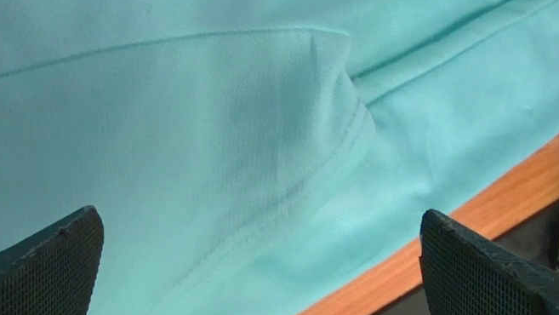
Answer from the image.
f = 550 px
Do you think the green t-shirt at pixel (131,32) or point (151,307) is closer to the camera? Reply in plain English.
For the green t-shirt at pixel (131,32) versus point (151,307), closer to the camera is the green t-shirt at pixel (131,32).
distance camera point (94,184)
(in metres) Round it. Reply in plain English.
From where the picture was taken, point (94,184) is about 0.19 metres away.
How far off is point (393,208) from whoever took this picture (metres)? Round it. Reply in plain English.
In camera coordinates, point (393,208) has a depth of 0.31 metres.
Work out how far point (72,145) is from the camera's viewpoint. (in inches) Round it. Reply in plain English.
The camera is separated from point (72,145) by 7 inches.
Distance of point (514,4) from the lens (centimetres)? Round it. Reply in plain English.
Looking through the camera, point (514,4) is about 32 centimetres away.
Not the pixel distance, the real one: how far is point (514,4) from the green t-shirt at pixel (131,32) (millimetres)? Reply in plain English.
As the crow flies, point (514,4) to the green t-shirt at pixel (131,32) is 235 millimetres.
